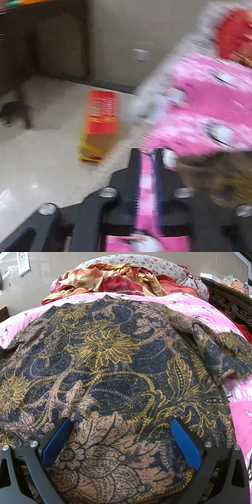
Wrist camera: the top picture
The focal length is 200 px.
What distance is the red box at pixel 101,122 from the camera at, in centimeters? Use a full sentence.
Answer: The camera sees the red box at pixel 101,122 at a depth of 105.6 cm.
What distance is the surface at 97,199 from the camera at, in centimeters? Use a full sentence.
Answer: The camera sees the surface at 97,199 at a depth of 7.9 cm.
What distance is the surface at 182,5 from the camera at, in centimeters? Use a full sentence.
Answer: The camera sees the surface at 182,5 at a depth of 110.3 cm.
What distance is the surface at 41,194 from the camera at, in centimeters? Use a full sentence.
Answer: The camera sees the surface at 41,194 at a depth of 88.6 cm.
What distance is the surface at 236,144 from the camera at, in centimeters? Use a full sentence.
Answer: The camera sees the surface at 236,144 at a depth of 29.1 cm.
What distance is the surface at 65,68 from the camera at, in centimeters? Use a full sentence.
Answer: The camera sees the surface at 65,68 at a depth of 182.6 cm.
